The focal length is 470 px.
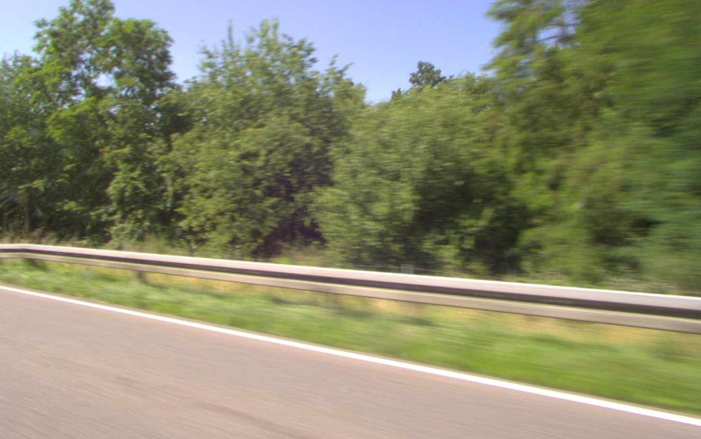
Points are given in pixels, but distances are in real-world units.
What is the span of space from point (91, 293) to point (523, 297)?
10610mm

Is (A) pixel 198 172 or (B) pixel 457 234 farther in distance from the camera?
(A) pixel 198 172

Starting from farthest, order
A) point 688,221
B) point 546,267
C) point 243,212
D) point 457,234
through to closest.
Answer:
1. point 243,212
2. point 457,234
3. point 546,267
4. point 688,221

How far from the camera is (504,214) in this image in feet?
54.9

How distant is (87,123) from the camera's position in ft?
69.4

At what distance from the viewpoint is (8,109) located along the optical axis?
867 inches

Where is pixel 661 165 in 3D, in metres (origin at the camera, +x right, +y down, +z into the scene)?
(6.15, -1.04, 9.65)

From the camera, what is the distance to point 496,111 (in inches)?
768

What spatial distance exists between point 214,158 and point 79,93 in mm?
14343

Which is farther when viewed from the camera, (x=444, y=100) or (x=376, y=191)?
(x=444, y=100)

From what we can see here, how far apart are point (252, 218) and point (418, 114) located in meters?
10.2

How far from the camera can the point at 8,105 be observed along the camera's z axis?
21.1 m

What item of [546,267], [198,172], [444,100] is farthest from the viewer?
[198,172]

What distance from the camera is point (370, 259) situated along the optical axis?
1703 cm

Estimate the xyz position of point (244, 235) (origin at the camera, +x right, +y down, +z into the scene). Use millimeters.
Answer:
(-4838, 675, 21006)

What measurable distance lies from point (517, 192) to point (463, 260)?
145 inches

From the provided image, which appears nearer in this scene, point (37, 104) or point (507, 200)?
point (507, 200)

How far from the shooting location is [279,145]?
1936cm

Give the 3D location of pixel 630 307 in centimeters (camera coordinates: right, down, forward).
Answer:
(681, 205, 1194)

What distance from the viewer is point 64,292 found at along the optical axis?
8.37 meters

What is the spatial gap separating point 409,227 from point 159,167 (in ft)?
42.8

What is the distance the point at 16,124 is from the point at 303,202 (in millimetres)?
16806

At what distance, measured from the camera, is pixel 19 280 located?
30.3ft
